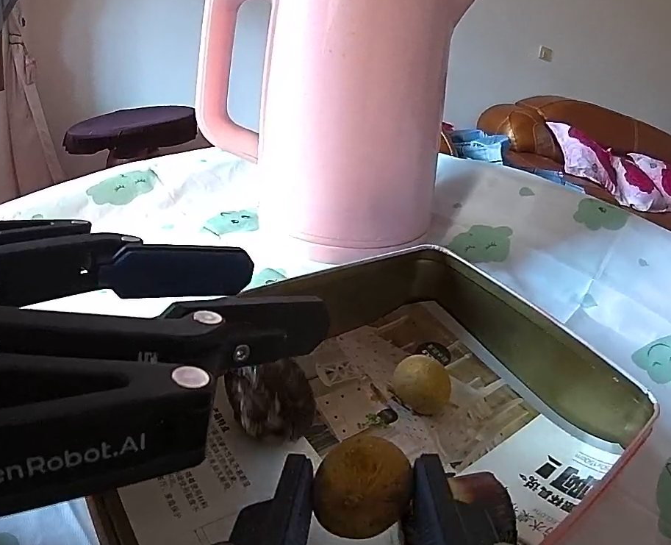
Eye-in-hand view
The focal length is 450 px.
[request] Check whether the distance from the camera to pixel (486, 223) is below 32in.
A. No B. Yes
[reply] B
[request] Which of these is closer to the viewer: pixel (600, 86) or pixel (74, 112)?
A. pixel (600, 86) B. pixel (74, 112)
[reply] B
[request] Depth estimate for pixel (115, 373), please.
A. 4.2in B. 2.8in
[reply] B
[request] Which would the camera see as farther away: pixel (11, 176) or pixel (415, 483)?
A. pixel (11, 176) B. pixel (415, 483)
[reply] A
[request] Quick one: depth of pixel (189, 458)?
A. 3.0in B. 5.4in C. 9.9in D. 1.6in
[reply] A
